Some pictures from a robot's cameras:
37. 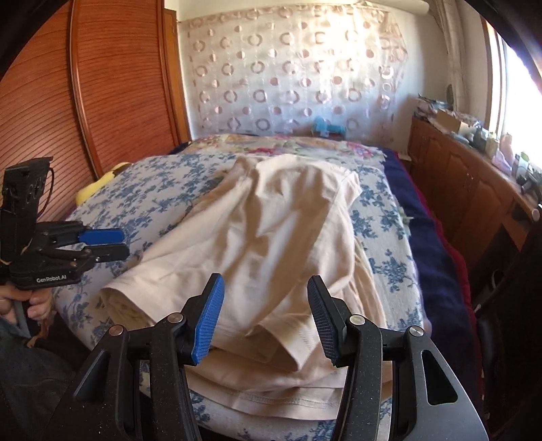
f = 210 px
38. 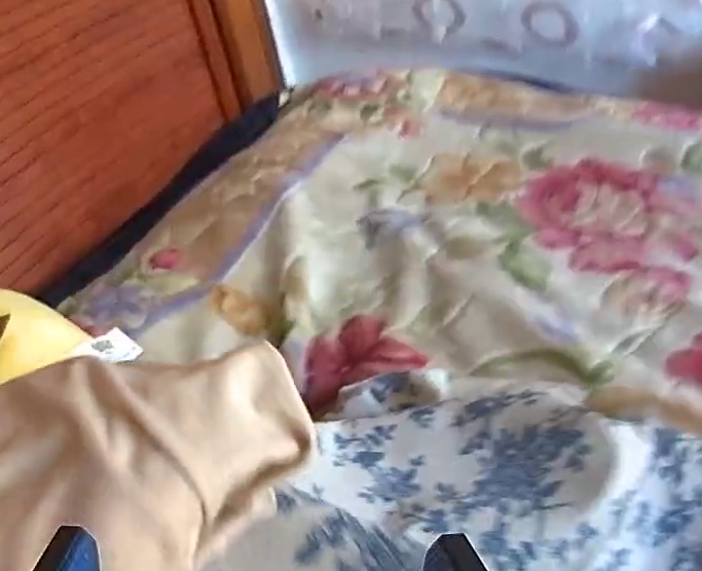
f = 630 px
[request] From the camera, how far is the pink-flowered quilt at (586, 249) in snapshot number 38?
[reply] roughly 29.8 inches
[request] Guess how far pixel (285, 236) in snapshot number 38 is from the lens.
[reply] roughly 31.4 inches
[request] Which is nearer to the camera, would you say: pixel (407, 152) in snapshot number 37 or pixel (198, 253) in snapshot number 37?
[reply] pixel (198, 253) in snapshot number 37
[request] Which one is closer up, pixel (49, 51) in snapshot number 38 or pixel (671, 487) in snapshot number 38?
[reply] pixel (671, 487) in snapshot number 38
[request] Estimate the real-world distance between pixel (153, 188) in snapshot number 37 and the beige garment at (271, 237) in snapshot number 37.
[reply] roughly 12.3 inches
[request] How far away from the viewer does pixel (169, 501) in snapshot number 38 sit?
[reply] roughly 6.7 inches
